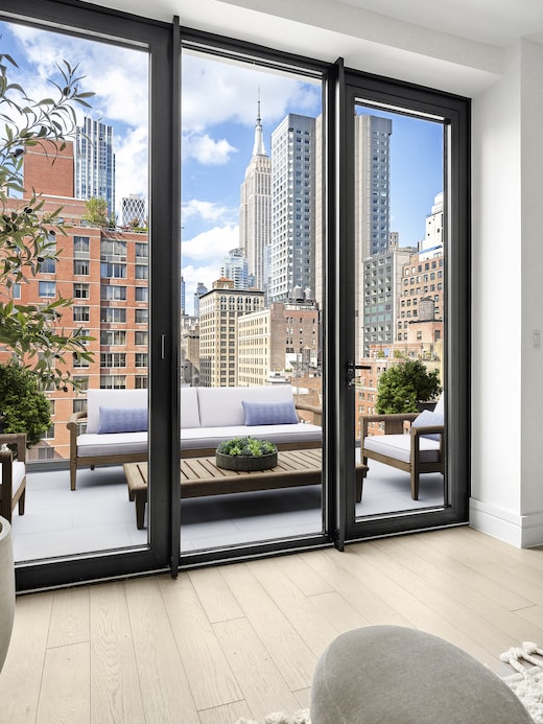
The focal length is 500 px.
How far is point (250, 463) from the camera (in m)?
2.797
